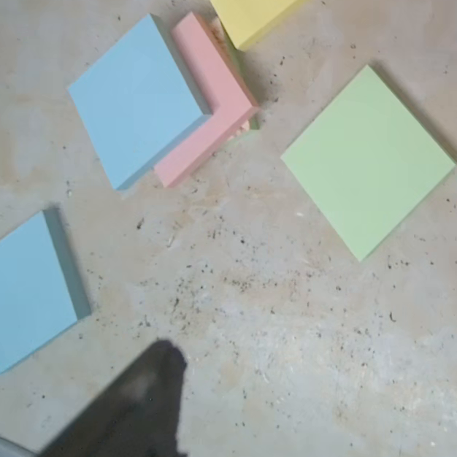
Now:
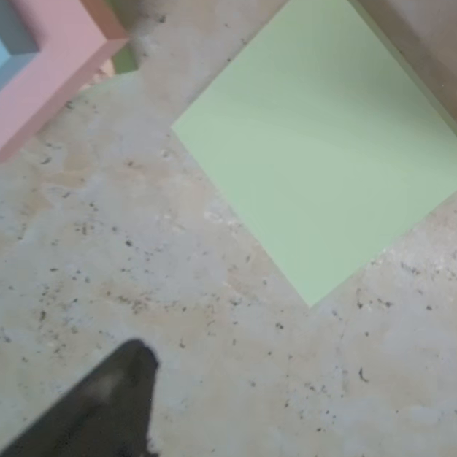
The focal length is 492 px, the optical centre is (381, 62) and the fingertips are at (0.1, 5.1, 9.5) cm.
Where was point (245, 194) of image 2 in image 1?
[323, 192]
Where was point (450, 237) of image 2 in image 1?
[442, 214]
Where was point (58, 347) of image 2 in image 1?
[185, 325]
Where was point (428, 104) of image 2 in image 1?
[426, 133]
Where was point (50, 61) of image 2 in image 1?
[217, 120]
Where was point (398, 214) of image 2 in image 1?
[409, 196]
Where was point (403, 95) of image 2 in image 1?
[411, 128]
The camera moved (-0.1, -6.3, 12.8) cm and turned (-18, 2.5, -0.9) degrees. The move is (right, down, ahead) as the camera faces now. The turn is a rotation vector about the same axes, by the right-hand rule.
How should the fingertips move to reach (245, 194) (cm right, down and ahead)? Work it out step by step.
Same point in image 1: (323, 192)
Lens distortion: small
Without the rotation = (323, 192) rotated by (18, -2.5, 0.9) degrees = (302, 34)
Parallax in y = 34 - 194 = -160 px
Pixels from centre = 34 - 62 = -28 px
Depth = (focal length × move down - pixels from centre × move ahead) / parallax = (492 × (-6.3) - (-28) × 12.8) / (-160) = (-3099.6 - (-358.4)) / (-160) = -2741.2 / (-160) = 17.1 cm
Right of the camera ≈ -4.7 cm
Down from the camera ≈ 4.3 cm
From the fingertips = (right, down, depth) - fingertips = (-4.7, 4.3, 17.1) - (0.1, 5.1, 9.5) = (-4.8, -0.8, 7.6) cm
If I closed now, would that point be between the fingertips? no
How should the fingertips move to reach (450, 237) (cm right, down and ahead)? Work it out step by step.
Same point in image 1: (442, 214)
Lens distortion: small
Without the rotation = (442, 214) rotated by (18, -2.5, 0.9) degrees = (417, 55)
Parallax in y = 55 - 237 = -182 px
Pixels from centre = 55 - 62 = -7 px
Depth = (focal length × move down - pixels from centre × move ahead) / parallax = (492 × (-6.3) - (-7) × 12.8) / (-182) = (-3099.6 - (-89.6)) / (-182) = -3010 / (-182) = 16.5 cm
Right of the camera ≈ 2.3 cm
Down from the camera ≈ 5.5 cm
From the fingertips = (right, down, depth) - fingertips = (2.3, 5.5, 16.5) - (0.1, 5.1, 9.5) = (2.2, 0.4, 7.0) cm
If I closed now, would that point be between the fingertips? no
